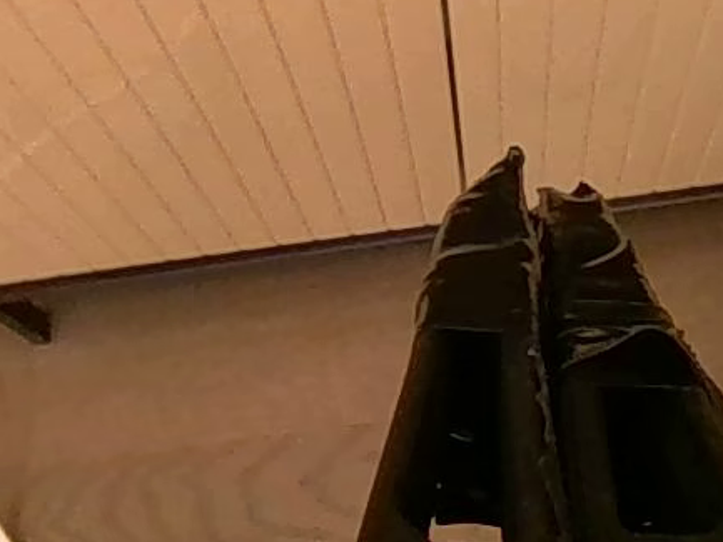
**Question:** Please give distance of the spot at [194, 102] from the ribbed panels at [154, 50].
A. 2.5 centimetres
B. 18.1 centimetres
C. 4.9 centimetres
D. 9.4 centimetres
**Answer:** C

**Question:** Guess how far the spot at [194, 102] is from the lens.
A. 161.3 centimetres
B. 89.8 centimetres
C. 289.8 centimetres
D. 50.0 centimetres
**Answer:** D

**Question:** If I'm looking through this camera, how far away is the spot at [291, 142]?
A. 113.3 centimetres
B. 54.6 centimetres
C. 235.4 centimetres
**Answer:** B

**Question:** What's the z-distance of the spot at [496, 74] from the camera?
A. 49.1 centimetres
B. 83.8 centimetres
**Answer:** A

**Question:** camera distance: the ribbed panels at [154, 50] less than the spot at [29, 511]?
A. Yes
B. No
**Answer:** A

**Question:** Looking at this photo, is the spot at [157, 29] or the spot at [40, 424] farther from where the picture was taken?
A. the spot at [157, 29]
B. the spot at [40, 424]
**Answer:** B

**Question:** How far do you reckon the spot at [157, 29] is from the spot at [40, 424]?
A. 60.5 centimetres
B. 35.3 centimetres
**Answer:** A

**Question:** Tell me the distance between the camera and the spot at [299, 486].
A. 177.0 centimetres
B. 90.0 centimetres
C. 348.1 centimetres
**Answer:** B

